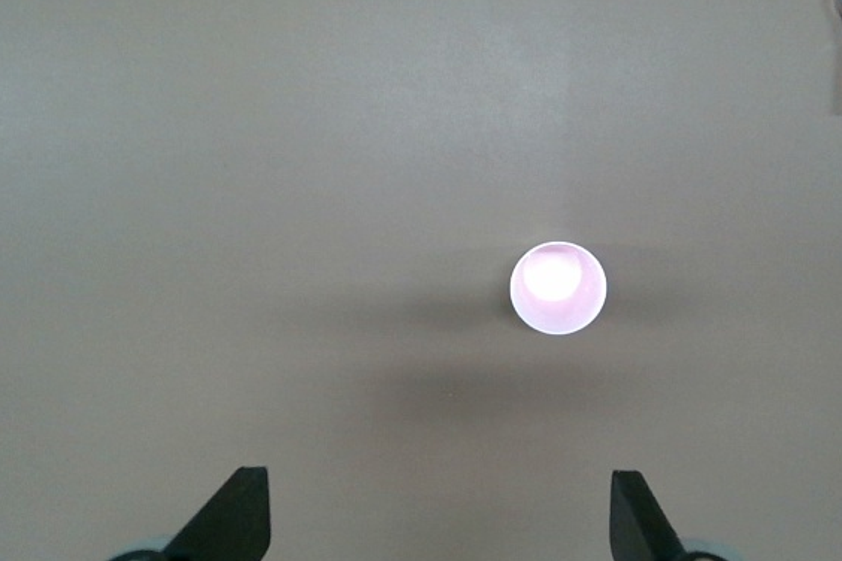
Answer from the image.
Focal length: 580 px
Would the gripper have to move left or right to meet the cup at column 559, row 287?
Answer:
right
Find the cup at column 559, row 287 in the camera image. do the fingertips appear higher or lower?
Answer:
lower
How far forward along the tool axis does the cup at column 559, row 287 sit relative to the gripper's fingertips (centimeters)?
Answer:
37.8
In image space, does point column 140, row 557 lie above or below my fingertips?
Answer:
below
